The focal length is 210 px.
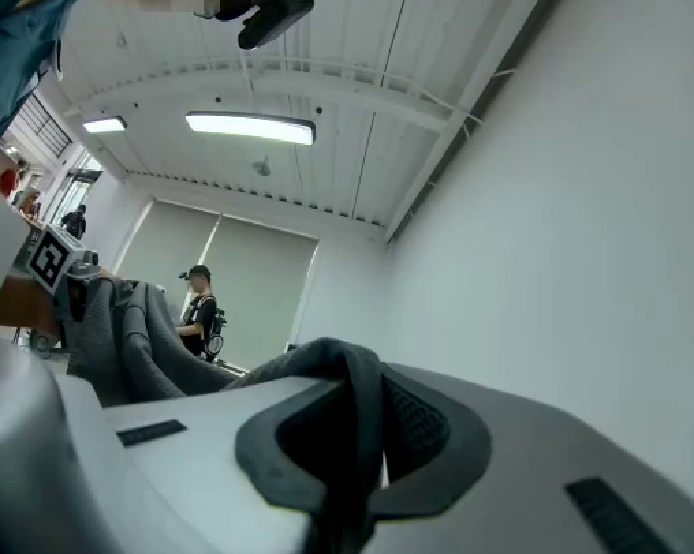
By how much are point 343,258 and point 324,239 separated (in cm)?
38.9

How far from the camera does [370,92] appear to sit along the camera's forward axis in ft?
3.441

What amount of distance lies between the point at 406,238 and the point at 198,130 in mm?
2337

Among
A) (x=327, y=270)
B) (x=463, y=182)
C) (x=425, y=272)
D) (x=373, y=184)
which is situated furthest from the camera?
(x=327, y=270)

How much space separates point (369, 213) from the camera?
2.682 meters

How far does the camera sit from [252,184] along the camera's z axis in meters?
2.667

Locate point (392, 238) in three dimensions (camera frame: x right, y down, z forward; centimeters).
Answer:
(65.3, -56.0, 286.0)

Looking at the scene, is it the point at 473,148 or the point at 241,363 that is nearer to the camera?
the point at 473,148

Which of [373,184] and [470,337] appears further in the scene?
[373,184]

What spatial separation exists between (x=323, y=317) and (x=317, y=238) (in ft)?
3.574

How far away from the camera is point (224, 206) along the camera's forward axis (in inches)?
115.00

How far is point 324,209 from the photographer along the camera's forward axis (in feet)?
9.454

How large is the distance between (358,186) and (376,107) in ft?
3.723

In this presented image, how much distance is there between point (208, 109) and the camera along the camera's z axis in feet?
4.811

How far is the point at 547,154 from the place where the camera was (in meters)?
0.465

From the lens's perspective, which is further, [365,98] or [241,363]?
[241,363]

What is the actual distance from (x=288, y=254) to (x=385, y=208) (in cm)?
147.3

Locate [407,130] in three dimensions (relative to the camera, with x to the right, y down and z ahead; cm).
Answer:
(46.0, -117.2, 136.2)

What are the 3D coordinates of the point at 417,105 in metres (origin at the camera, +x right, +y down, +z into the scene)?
(0.434, -1.125, 1.041)

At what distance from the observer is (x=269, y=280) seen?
2783 mm

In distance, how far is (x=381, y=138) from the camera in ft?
4.949

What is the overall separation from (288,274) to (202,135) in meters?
2.038

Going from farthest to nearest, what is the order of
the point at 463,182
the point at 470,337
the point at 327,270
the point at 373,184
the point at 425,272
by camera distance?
1. the point at 327,270
2. the point at 373,184
3. the point at 425,272
4. the point at 463,182
5. the point at 470,337
